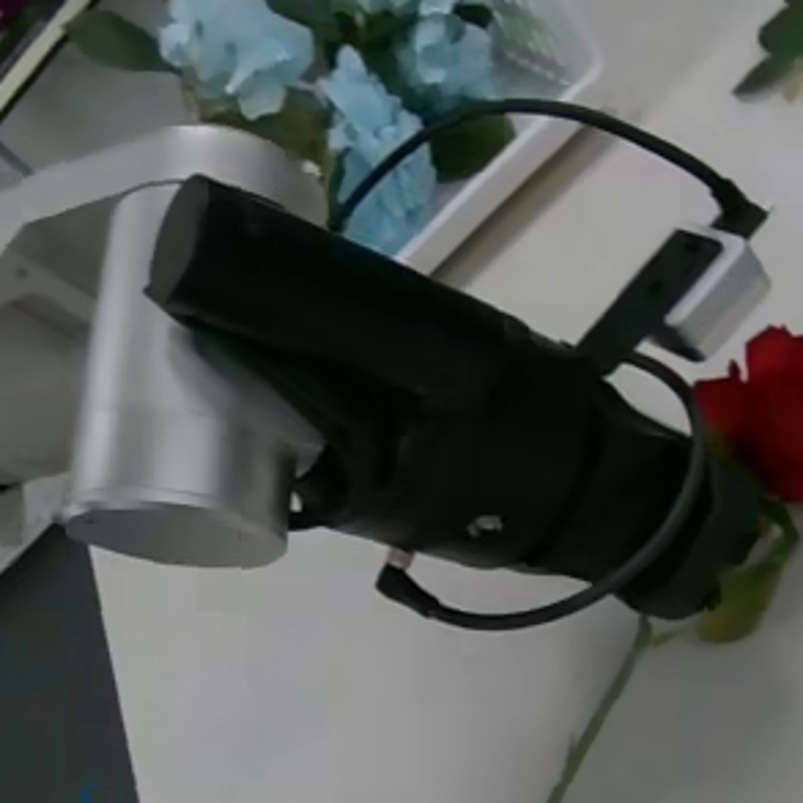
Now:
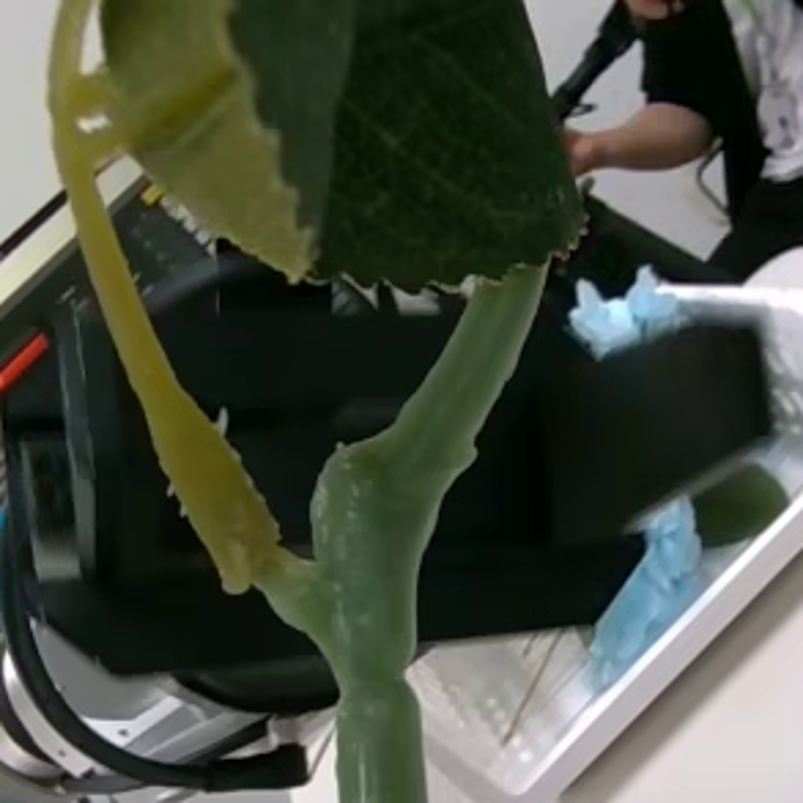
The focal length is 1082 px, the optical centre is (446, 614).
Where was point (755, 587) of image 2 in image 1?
[473, 219]
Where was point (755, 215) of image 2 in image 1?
out of view
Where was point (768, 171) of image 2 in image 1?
out of view
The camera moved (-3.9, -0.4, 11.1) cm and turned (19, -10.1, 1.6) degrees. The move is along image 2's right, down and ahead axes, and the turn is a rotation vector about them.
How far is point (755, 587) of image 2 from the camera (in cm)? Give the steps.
In image 1: (473, 219)
Lens distortion: small
Corrected for the turn = (473, 219) rotated by (-19, 10.1, -1.6) degrees = (655, 588)
Disparity in x = 655 - 755 = -100 px
Pixels from centre = 655 - 446 = 209 px
Depth = (focal length · move right - pixels from centre · move ahead) / disparity = (1082 · (-3.9) - 209 · 11.1) / (-100) = (-4219.8 - 2319.9) / (-100) = -6539.7 / (-100) = 65.4 cm
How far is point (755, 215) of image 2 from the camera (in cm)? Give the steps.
In image 1: out of view, so can't triangulate
Depth by eye ≈ 158.4 cm
